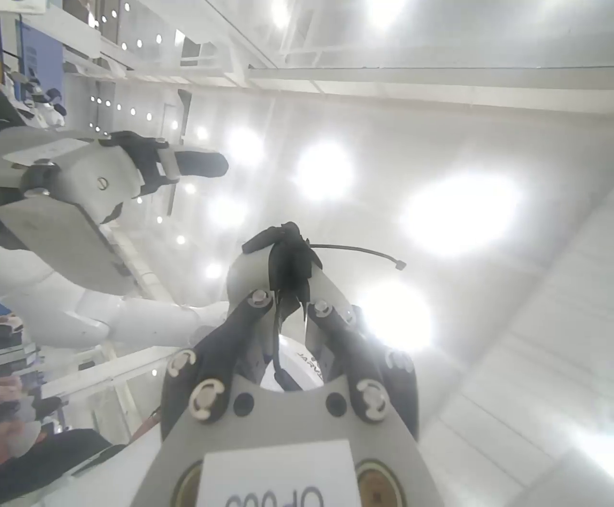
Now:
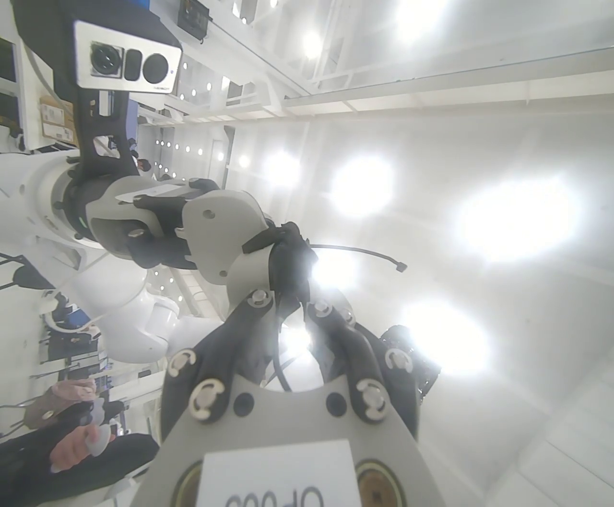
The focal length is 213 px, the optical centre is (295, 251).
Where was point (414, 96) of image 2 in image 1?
[378, 86]
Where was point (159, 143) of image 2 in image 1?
[95, 100]
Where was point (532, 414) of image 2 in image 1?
[452, 373]
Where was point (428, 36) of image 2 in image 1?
[394, 26]
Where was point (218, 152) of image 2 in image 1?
[171, 120]
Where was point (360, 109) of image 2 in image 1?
[327, 92]
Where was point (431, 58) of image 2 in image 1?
[396, 50]
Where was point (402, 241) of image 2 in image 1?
[360, 228]
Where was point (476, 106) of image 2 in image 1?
[430, 104]
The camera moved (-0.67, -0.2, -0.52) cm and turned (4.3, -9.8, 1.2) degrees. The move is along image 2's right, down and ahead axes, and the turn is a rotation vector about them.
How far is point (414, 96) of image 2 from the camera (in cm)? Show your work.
Same point in image 1: (378, 86)
Lens distortion: small
Corrected for the turn = (378, 86) rotated by (-4.3, 9.8, -1.2) degrees = (414, 96)
Shift in x = 414 - 414 = 0 px, too small to triangulate
Depth by eye: about 398.0 cm
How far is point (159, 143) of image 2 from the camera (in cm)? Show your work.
Same point in image 1: (95, 100)
Lens distortion: small
Corrected for the turn = (95, 100) rotated by (-4.3, 9.8, -1.2) degrees = (159, 143)
Shift in x = 159 - 159 = 0 px, too small to triangulate
Depth by eye: about 677.0 cm
